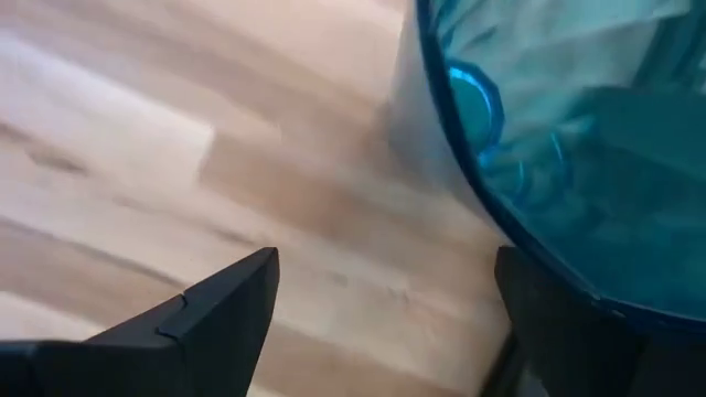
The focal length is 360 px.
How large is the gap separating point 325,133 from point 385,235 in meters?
0.066

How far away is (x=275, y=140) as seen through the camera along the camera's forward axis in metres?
0.196

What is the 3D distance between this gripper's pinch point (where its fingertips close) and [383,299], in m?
0.107

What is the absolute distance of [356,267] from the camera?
205mm

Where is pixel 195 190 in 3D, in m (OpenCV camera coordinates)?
(-0.090, -0.005, 0.197)

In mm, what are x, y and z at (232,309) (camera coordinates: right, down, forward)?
(-27, 23, 75)

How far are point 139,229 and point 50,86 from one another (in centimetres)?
8.8

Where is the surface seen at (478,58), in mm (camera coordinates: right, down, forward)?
(65, -76, 193)

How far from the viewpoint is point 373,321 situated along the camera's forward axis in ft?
0.687

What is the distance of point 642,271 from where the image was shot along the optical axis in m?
0.159

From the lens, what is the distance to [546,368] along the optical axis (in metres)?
0.084

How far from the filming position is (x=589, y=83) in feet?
0.634

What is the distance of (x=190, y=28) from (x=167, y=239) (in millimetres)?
115

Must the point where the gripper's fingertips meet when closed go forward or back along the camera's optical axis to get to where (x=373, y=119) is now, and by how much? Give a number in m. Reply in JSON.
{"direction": "forward", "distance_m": 0.087}

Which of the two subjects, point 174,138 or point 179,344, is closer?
point 179,344

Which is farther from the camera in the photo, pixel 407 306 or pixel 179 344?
pixel 407 306

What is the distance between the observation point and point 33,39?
0.185 meters

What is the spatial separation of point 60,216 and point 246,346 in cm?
18.2

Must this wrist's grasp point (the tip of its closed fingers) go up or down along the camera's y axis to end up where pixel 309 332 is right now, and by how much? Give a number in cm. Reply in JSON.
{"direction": "down", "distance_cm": 5.9}

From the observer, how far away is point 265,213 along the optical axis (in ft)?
0.656

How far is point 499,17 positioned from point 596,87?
0.065 meters

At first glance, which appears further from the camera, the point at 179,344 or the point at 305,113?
the point at 305,113

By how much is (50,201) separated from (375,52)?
0.644 ft

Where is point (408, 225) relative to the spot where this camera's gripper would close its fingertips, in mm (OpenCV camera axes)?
(18, -4, 94)

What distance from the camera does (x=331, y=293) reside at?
20.7cm
